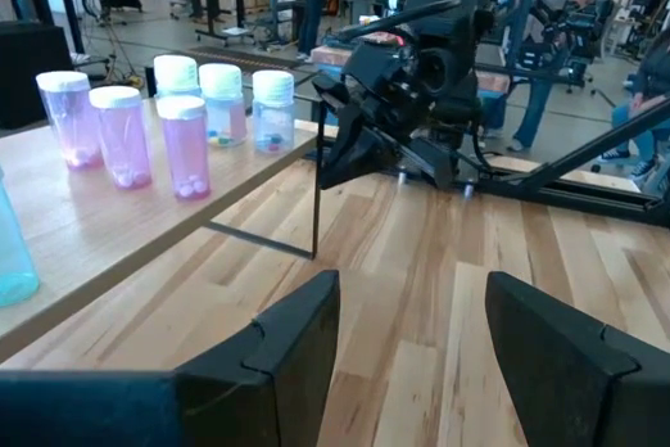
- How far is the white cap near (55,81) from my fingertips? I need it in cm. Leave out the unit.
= 31.1
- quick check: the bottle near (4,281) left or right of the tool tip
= left
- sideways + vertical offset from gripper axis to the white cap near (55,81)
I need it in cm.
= left by 23.4, up by 4.8
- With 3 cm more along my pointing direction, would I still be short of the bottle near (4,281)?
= Yes.
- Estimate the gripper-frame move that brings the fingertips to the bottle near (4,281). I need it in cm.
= left by 18.2, down by 3.5, forward by 6.9
